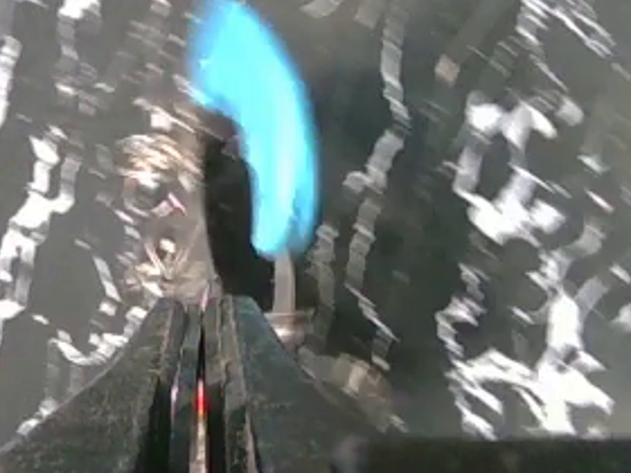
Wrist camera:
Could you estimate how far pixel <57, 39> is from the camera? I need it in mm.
356

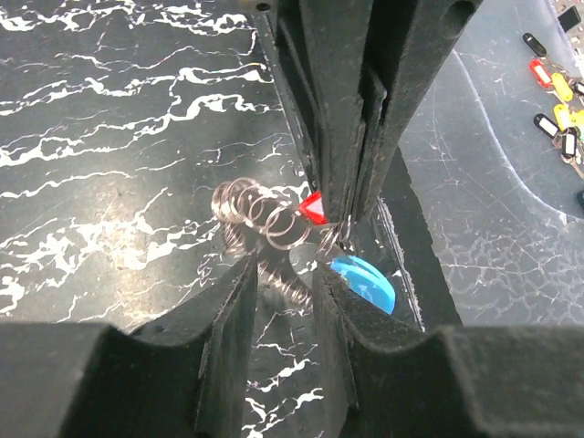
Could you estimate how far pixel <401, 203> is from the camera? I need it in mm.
450

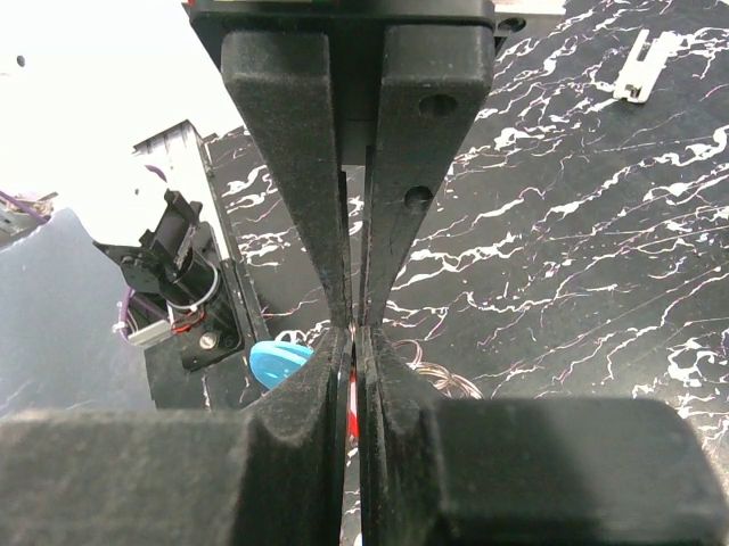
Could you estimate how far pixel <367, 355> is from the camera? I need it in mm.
118

